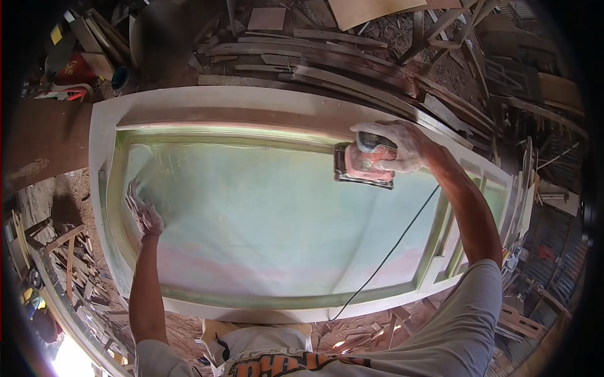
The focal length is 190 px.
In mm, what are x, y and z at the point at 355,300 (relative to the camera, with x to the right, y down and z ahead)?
(216, 401, 644)

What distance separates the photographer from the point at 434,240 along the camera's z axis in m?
0.651

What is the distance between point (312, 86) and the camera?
104.2cm

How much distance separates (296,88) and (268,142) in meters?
0.795

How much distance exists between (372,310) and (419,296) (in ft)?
0.888

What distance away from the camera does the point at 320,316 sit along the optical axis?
630 millimetres

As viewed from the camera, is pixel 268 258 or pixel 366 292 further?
pixel 366 292

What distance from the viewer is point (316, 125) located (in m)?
0.451

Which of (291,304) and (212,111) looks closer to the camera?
(212,111)

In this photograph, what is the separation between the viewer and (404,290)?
0.693 m

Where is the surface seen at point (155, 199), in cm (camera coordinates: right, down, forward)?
(-39.8, 0.9, 42.8)

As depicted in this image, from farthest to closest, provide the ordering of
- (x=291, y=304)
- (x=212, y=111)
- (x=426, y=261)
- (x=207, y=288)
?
(x=426, y=261) > (x=291, y=304) > (x=207, y=288) > (x=212, y=111)

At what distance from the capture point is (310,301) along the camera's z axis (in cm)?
61.6

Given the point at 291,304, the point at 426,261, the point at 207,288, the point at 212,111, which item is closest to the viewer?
the point at 212,111

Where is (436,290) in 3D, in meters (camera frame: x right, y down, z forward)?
(0.682, 0.467, 0.700)

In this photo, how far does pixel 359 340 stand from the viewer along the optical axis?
6.430 ft

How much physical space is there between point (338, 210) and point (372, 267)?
10.53 inches

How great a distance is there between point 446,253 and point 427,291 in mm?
206

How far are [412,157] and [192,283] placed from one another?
684 mm

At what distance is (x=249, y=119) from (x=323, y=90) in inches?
33.14

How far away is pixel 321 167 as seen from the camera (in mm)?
499

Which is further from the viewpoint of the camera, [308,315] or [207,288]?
[308,315]

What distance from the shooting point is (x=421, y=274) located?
26.70 inches
